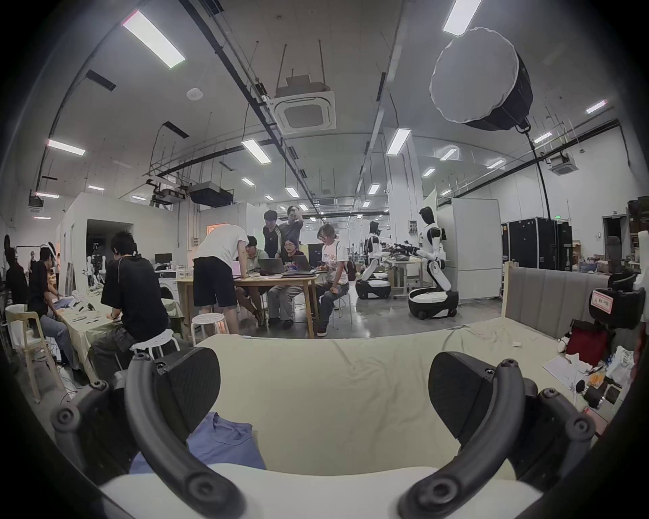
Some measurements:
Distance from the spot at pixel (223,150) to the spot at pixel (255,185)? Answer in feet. About 12.4 feet.
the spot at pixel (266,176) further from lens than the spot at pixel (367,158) Yep.
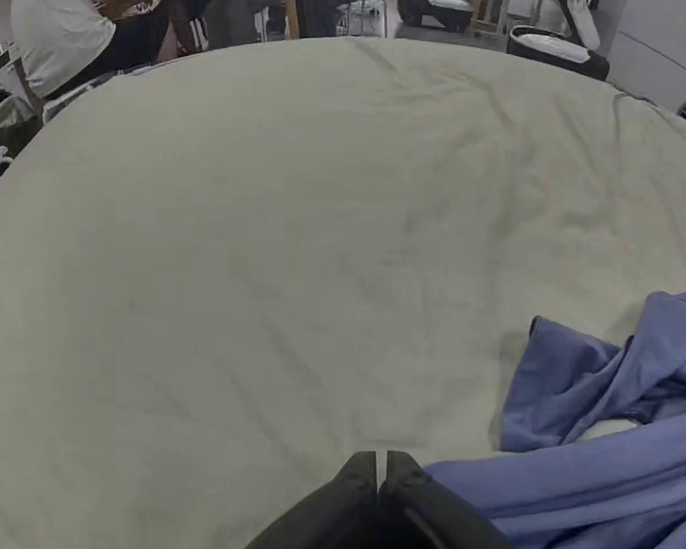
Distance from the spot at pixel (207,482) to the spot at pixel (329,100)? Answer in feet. About 1.4 feet.
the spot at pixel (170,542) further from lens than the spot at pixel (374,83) Nope.
